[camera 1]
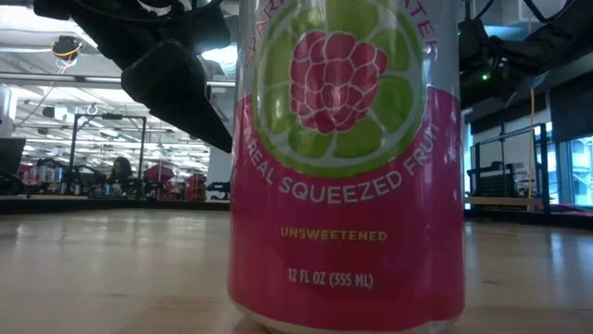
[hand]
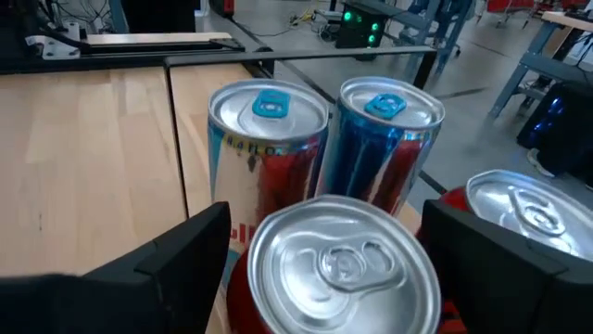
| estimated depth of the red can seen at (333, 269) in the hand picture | 8.2 centimeters. |
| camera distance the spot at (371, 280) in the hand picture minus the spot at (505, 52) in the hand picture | -420.0 centimeters. |
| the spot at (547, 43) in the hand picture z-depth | 229.9 centimeters. |
